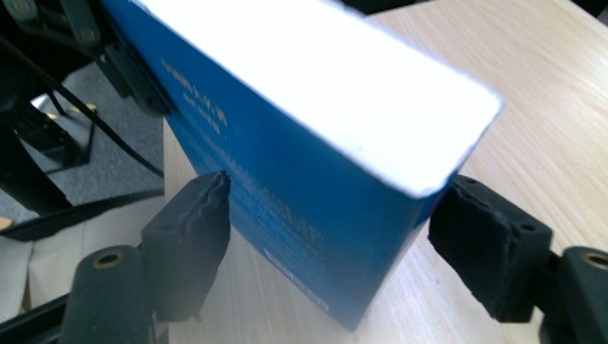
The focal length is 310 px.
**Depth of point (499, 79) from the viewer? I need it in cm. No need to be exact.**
38 cm

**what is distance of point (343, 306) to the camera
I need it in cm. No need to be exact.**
19 cm

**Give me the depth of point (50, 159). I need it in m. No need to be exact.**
1.28 m

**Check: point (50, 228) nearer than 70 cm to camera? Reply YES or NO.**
YES

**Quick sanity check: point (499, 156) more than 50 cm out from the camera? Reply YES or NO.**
NO

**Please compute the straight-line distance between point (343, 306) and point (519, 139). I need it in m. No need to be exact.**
0.28 m

